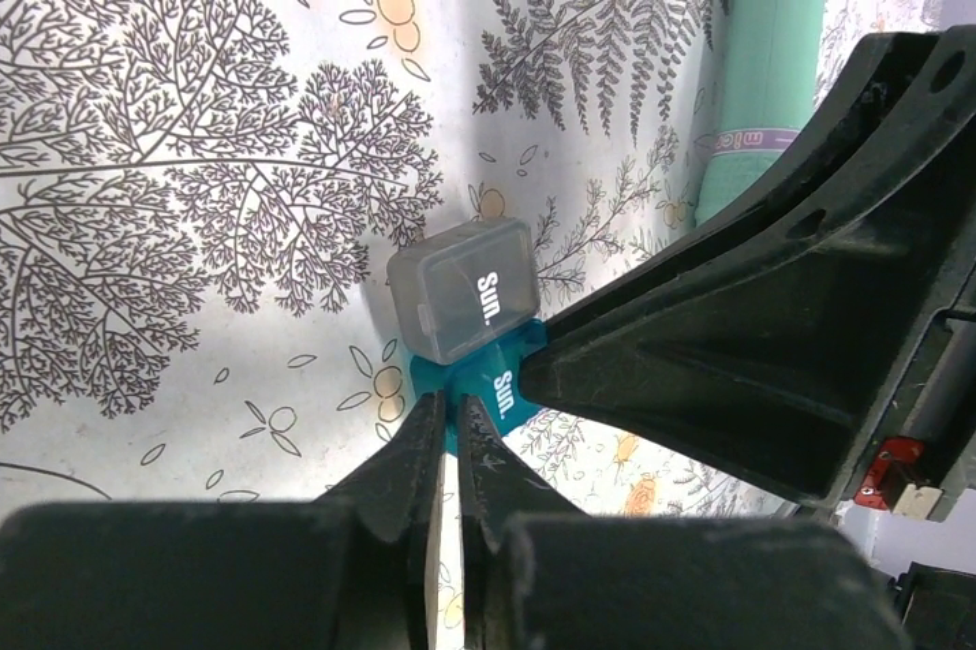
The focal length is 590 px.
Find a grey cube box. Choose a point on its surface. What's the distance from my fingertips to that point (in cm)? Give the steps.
Where the fingertips would meet: pixel (448, 408), depth ≈ 14.9 cm
Grey cube box: pixel (464, 283), depth ≈ 14.3 cm
Forward = object depth − fingertip depth = 14.3 − 14.9 = -0.6 cm
Right of the fingertips ≈ 0.4 cm
Down from the fingertips ≈ -3.1 cm
Straight-line distance = √(forward² + right² + down²) = √((-0.6)² + 0.4² + (-3.1)²) = 3.2 cm
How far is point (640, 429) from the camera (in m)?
0.152
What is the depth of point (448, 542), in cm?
12.2
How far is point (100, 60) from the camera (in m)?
0.105
